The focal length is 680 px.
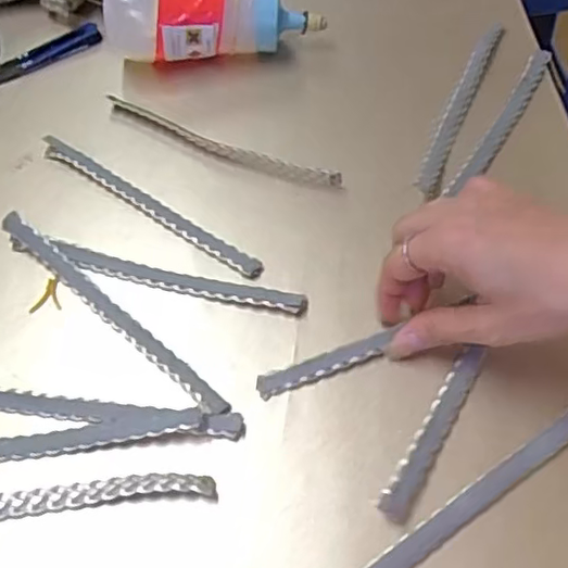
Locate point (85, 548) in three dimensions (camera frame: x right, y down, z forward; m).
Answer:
(-0.096, 0.128, 0.329)

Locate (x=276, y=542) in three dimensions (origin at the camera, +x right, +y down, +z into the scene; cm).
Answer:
(-0.4, 12.2, 32.4)

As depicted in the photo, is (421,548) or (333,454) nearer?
(421,548)

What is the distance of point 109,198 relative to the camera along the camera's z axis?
0.45 m

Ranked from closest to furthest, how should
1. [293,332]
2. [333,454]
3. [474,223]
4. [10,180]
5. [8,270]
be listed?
[474,223] → [333,454] → [293,332] → [8,270] → [10,180]

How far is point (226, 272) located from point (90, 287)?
81 millimetres

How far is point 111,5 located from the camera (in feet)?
1.65

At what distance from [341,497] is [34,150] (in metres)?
0.32

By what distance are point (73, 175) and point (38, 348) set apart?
0.13 m

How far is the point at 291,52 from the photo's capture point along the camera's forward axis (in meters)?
0.53

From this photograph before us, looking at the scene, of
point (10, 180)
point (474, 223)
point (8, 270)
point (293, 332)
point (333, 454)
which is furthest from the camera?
point (10, 180)

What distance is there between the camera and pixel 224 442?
13.96 inches

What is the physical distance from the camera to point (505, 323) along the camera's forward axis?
0.31 metres

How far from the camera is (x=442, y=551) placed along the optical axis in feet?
1.03

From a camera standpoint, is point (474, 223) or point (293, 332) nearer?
point (474, 223)

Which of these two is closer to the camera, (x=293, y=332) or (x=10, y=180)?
(x=293, y=332)

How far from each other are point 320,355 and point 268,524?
9.1cm

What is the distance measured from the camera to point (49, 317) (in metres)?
0.40

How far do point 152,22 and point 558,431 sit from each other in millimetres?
389

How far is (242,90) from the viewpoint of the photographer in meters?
0.50

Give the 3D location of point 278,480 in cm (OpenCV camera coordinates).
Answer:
(-0.3, 9.8, 33.9)

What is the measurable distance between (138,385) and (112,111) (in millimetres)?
223

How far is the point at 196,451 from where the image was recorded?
1.160 feet
